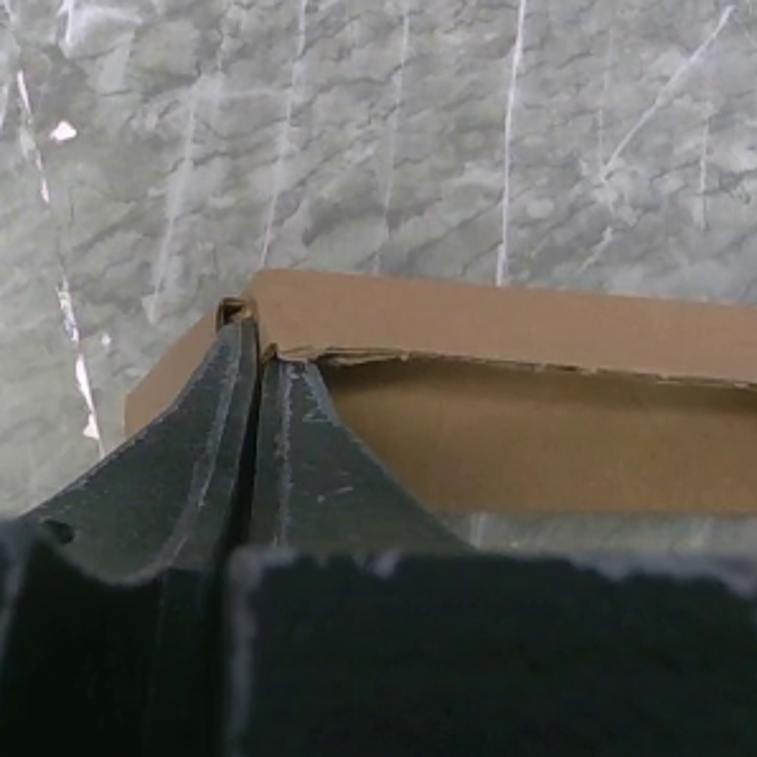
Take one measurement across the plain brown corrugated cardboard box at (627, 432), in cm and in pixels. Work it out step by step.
Actual span ≈ 4.1 cm
Opposite edges: (621, 511), (638, 300)
Apparent span = sqrt((638 - 621)^2 + (511 - 300)^2) = 212 px
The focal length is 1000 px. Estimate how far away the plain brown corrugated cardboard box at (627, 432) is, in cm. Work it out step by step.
Distance from the camera = focal length * actual span / apparent span = 1000 * 4.1 / 212 = 19.3 cm
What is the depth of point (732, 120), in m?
0.355
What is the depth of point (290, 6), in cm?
31.6
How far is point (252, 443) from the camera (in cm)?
10.3
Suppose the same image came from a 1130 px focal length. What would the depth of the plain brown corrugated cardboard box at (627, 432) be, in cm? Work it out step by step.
Distance from the camera = focal length * actual span / apparent span = 1130 * 4.1 / 212 = 21.9 cm
